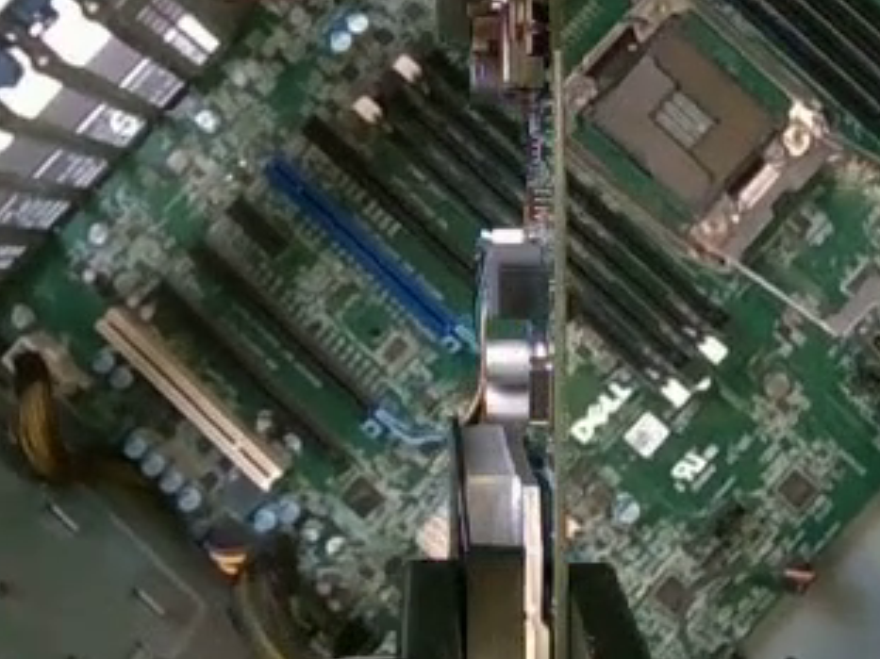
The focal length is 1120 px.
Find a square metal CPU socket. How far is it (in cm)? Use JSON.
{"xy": [686, 120], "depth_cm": 41.1}
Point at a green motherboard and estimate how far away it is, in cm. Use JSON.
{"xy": [290, 227], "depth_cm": 41.3}
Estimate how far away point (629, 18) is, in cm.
41.4
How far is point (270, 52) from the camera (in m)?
0.420
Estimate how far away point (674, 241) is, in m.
0.406
